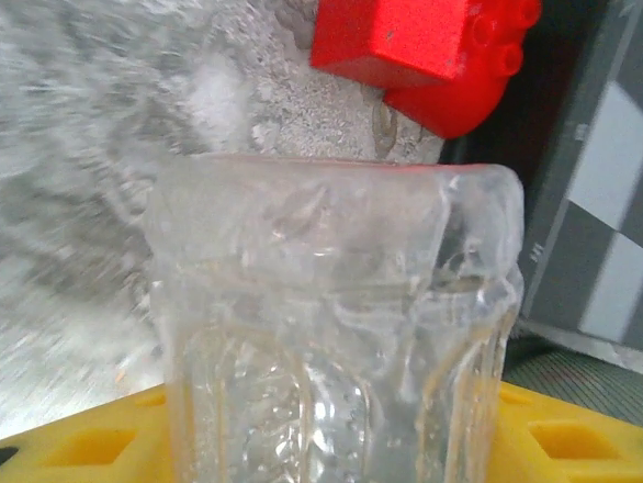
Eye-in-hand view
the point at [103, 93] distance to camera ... 10 cm.
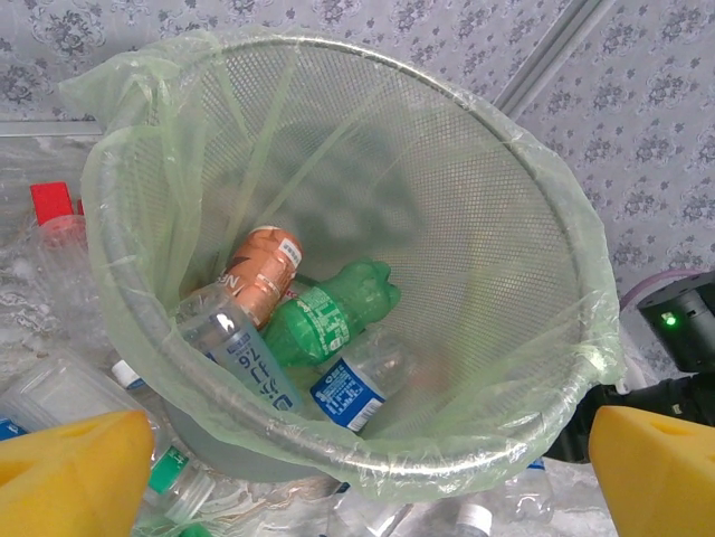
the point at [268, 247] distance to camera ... 39 cm.
